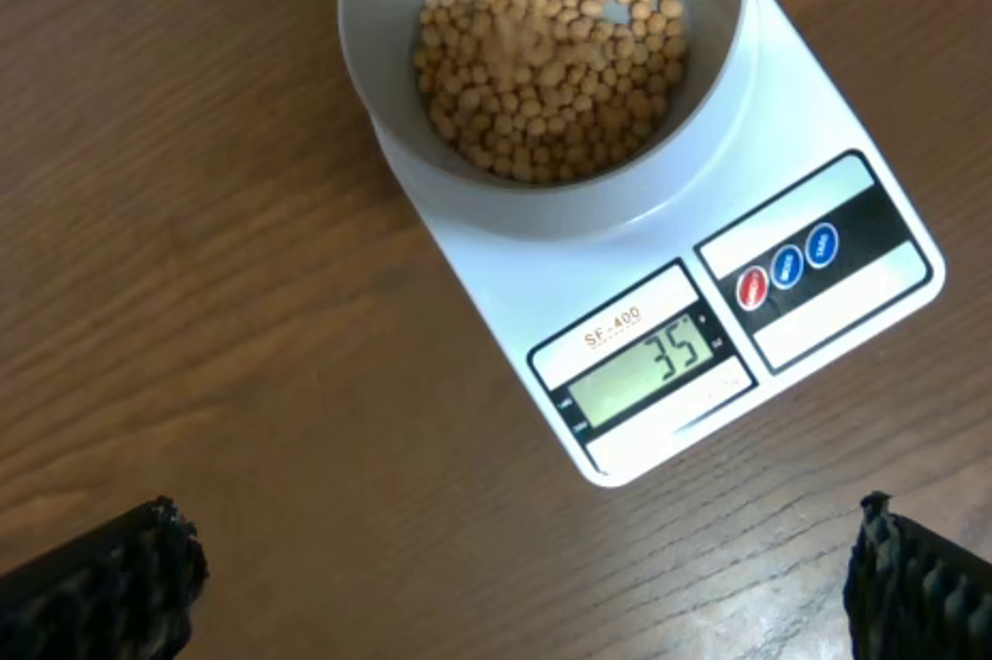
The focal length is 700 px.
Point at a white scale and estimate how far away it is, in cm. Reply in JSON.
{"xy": [663, 318], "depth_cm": 25.5}
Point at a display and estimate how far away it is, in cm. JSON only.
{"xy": [643, 369], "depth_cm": 25.7}
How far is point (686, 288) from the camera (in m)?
0.253
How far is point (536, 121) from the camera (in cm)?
22.9
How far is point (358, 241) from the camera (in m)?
0.293
